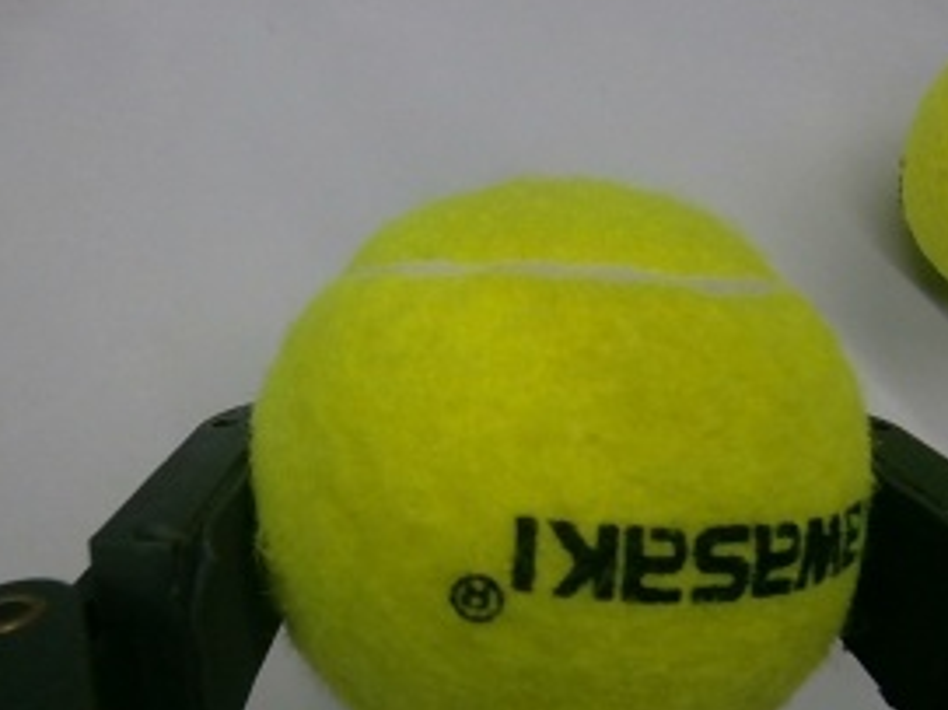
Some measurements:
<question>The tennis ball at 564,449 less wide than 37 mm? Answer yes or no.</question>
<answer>No</answer>
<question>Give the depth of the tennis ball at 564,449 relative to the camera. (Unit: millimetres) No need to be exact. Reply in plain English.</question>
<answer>60 mm or so.</answer>
